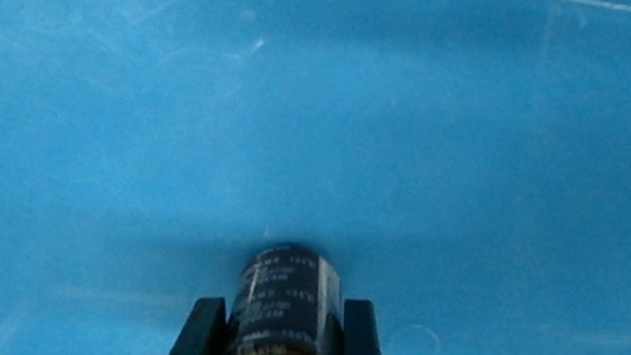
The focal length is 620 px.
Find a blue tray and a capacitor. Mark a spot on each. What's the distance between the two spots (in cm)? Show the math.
Blue tray: pixel (284, 56), depth ≈ 16.0 cm
Capacitor: pixel (281, 328), depth ≈ 13.4 cm
Offset across the image ≈ 6.2 cm
Depth offset = 16.0 − 13.4 = 2.6 cm
Distance = √(offset across the image² + depth offset²) = √(6.2² + 2.6²) = 6.7 cm
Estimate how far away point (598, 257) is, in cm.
17.6
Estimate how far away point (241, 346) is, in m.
0.132
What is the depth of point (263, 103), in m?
0.164
